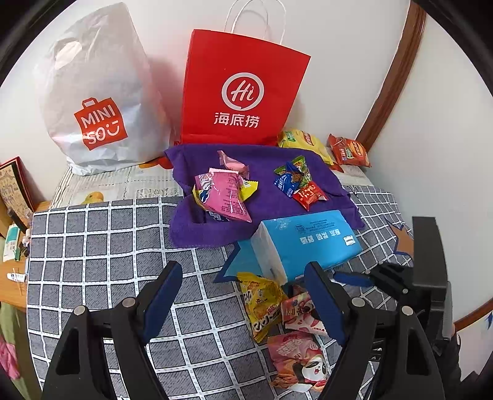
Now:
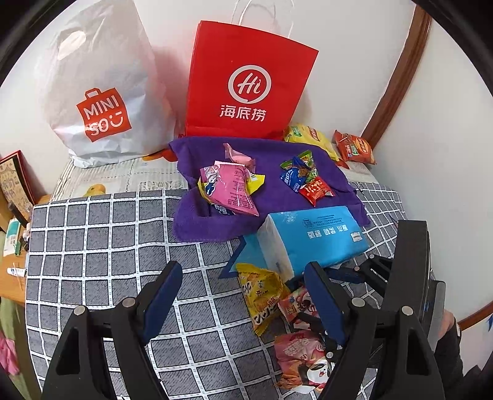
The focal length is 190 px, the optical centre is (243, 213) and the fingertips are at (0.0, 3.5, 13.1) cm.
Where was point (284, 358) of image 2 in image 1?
[278, 359]
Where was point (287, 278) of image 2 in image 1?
[281, 283]
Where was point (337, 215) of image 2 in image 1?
[330, 220]
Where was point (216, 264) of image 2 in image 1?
[211, 269]
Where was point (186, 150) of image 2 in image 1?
[182, 158]
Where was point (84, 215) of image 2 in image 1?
[83, 223]
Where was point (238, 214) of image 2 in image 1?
[232, 220]
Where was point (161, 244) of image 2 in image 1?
[158, 250]
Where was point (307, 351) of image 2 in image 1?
[301, 350]
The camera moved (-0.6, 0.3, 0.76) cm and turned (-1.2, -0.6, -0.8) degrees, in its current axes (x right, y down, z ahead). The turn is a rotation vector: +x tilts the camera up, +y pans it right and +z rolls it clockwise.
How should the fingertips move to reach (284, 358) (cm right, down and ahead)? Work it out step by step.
Same point in image 1: (278, 359)
Lens distortion: too large to triangulate
Depth ≈ 15.2 cm
Right of the camera ≈ 4.3 cm
Down from the camera ≈ 15.2 cm
Offset = (right, down, depth) − fingertips = (4.3, 15.2, 15.2) − (0.0, 3.5, 13.1) = (4.3, 11.7, 2.1) cm
Would closing now pinch that exact spot? no
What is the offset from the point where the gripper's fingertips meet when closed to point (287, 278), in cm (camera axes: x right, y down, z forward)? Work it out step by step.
Same point in image 1: (281, 283)
Lens distortion: small
Without the rotation = (281, 283) rotated by (1.2, 0.6, 0.8) degrees = (282, 279)
Parallax in x = 282 − 287 = -5 px, too small to triangulate
Depth ≈ 20.5 cm
Right of the camera ≈ 5.1 cm
Down from the camera ≈ 7.5 cm
Offset = (right, down, depth) − fingertips = (5.1, 7.5, 20.5) − (0.0, 3.5, 13.1) = (5.1, 4.0, 7.4) cm
Would closing now pinch that exact spot? no
